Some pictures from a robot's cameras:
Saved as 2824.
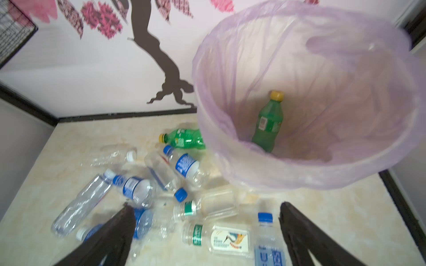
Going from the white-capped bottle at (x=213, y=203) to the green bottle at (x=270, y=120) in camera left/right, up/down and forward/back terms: 0.140 meters right, 0.209 meters up and 0.027 meters back.
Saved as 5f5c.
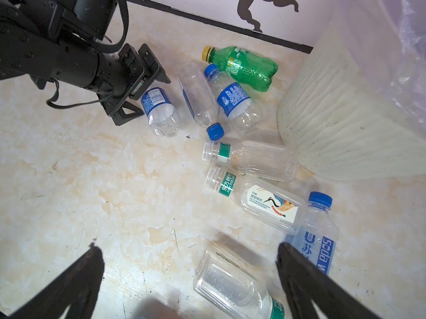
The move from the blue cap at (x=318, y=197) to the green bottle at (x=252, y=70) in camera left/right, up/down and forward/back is 0.090 meters left, 0.229 meters up and 0.061 meters forward.
